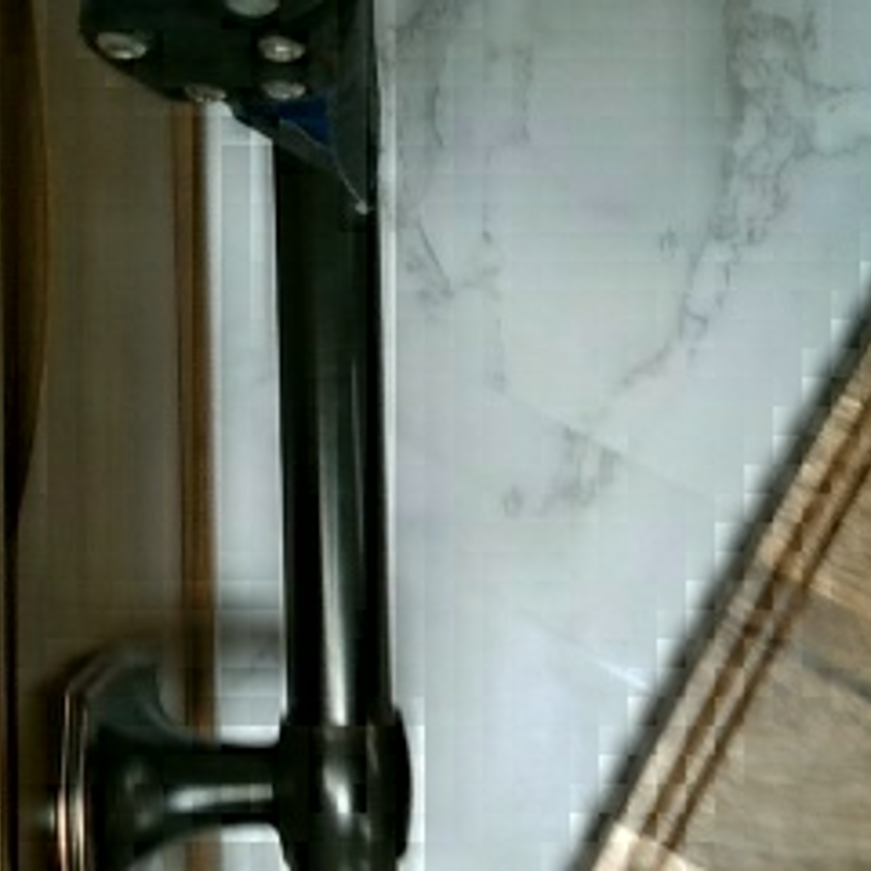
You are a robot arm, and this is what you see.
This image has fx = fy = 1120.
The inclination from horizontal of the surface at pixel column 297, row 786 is 18 degrees.
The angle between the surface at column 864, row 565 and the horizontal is 1 degree.
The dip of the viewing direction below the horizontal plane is 84 degrees.
